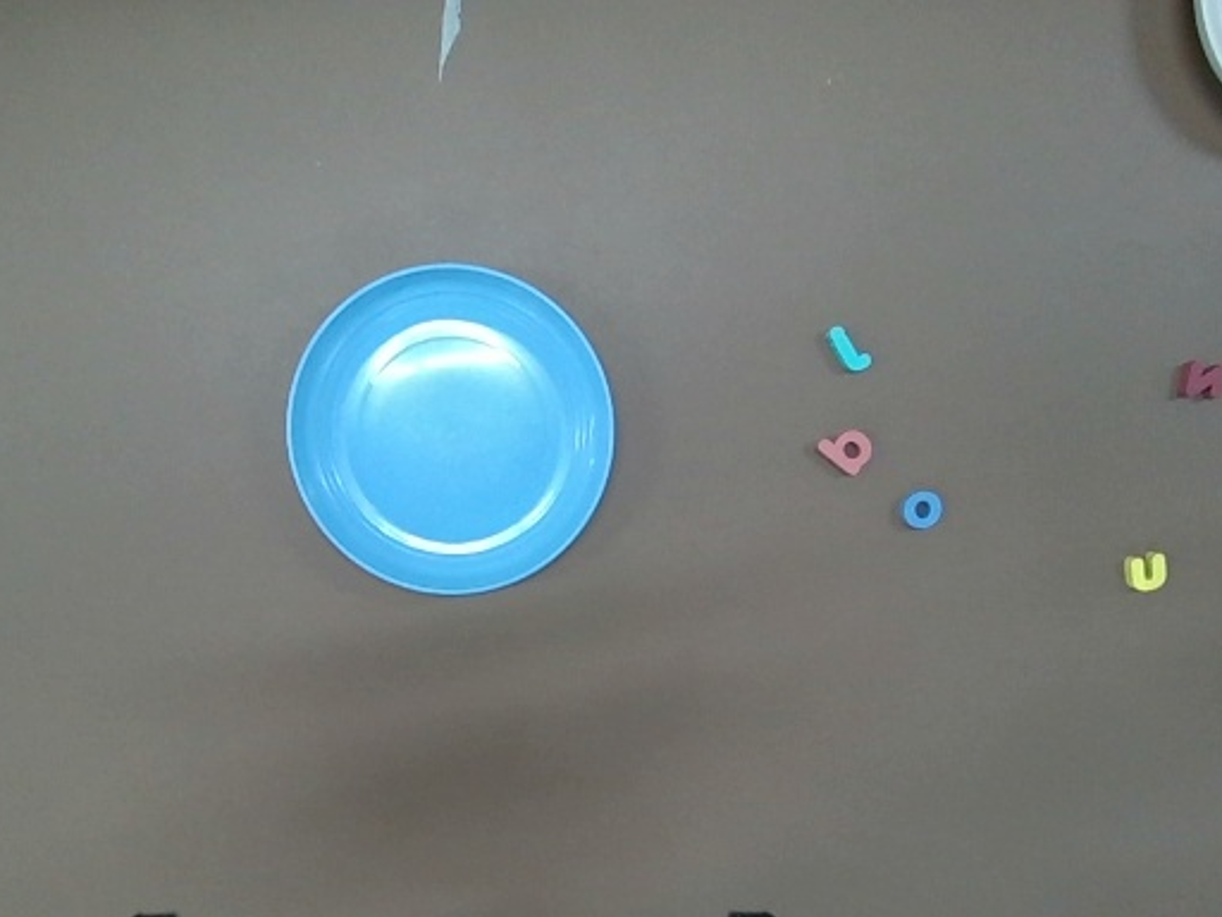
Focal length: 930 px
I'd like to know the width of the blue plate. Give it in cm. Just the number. 19.9
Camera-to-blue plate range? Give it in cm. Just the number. 57.9
